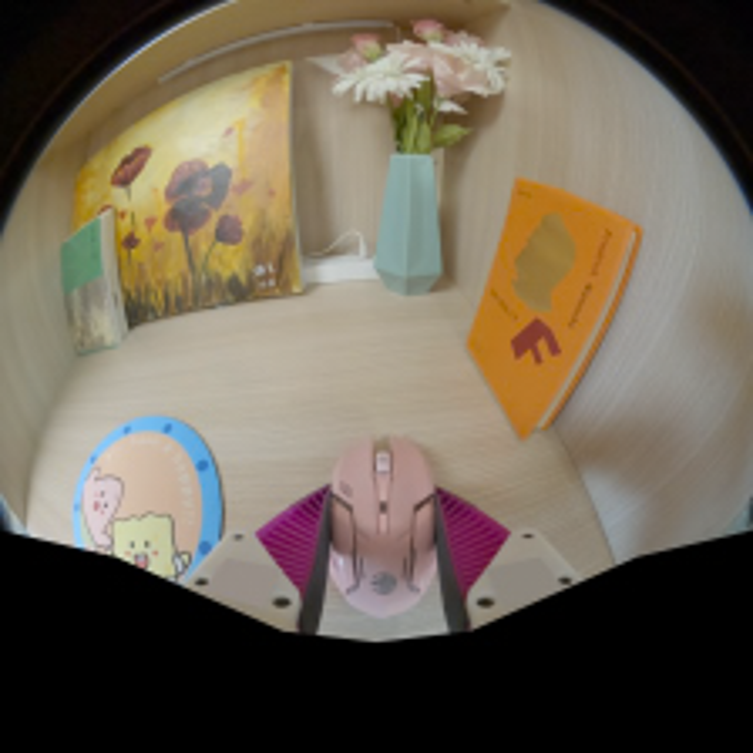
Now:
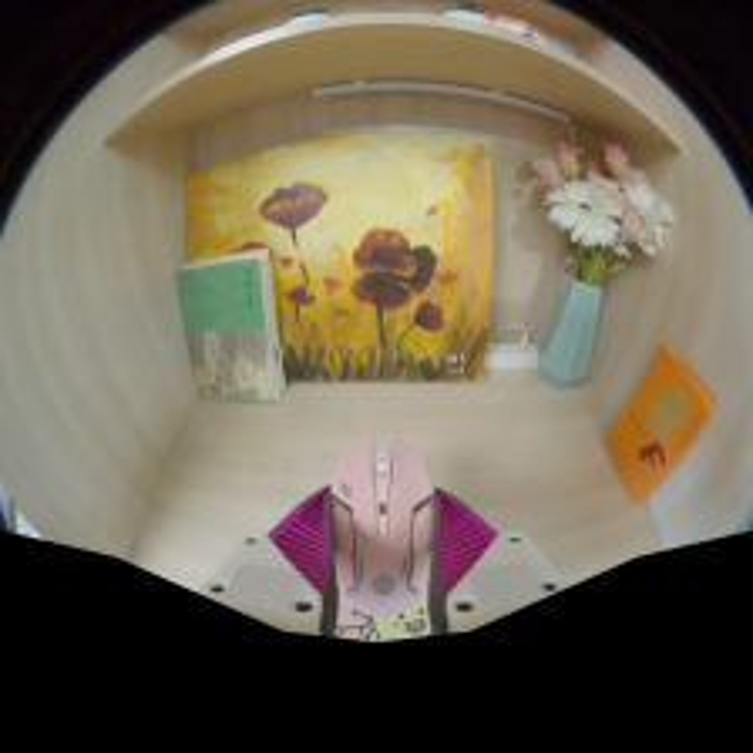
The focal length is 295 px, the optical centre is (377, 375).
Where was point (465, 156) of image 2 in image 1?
[265, 78]
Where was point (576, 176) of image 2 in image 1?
[379, 56]
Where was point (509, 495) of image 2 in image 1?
[282, 412]
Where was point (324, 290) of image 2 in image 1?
[145, 230]
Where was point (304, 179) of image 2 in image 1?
[139, 144]
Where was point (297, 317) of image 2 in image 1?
[129, 261]
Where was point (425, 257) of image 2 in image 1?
[220, 173]
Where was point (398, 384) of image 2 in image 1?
[215, 310]
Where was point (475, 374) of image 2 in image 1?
[289, 285]
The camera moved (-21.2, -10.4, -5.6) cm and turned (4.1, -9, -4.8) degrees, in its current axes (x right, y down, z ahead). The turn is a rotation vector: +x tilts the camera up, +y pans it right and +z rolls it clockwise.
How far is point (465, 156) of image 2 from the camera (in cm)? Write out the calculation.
In image 1: (265, 78)
Lens distortion: too large to triangulate
Depth by eye ≈ 31.5 cm
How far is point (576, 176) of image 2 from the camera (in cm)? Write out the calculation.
In image 1: (379, 56)
Lens distortion: too large to triangulate
Depth by eye ≈ 25.6 cm
